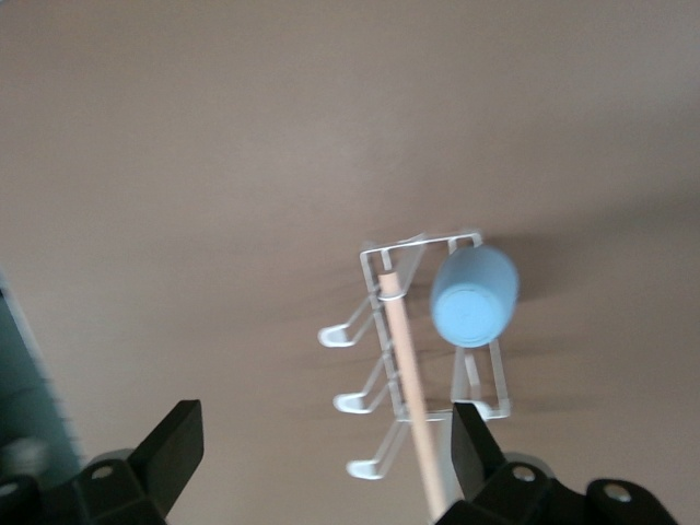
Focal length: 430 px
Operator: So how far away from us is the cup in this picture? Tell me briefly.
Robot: Maybe 320 millimetres.
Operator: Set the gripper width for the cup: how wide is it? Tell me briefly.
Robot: It measures about 66 millimetres.
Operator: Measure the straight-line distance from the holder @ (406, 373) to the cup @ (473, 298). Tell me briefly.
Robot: Roughly 80 millimetres in a straight line.
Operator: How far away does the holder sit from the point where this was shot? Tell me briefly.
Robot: I'd say 338 millimetres.
